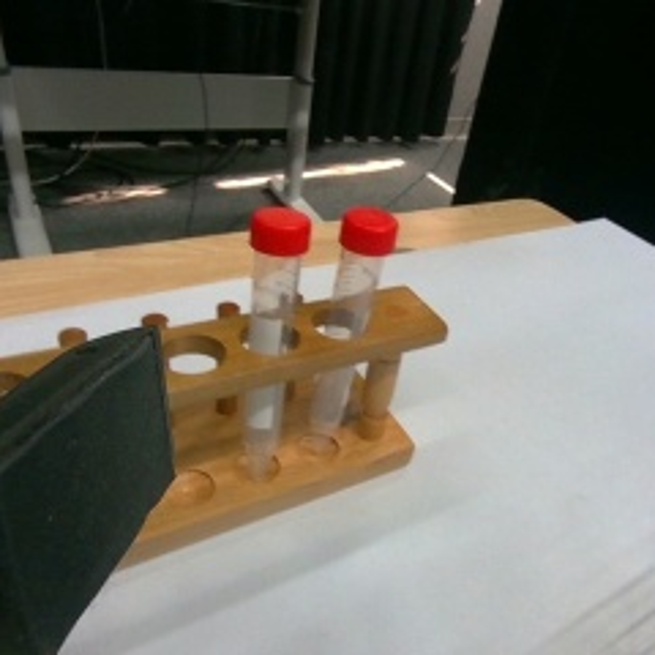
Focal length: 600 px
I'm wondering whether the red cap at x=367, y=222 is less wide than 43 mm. Yes
